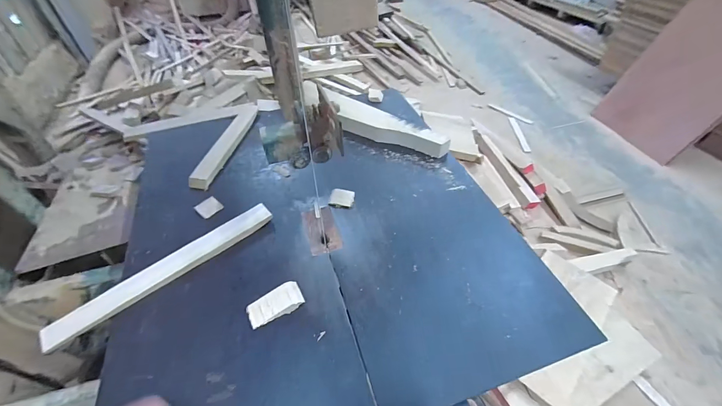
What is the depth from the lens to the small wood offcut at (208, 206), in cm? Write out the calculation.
Edge pixels: (198, 214), (218, 200)
Real size across the line of sight ≈ 4.8 cm
Size in pixels = sqrt((218 - 198)^2 + (214 - 200)^2) = 24 px
Focal length ≈ 310 px
Depth = focal length * real size / size in pixels = 310 * 4.8 / 24 = 62.0 cm
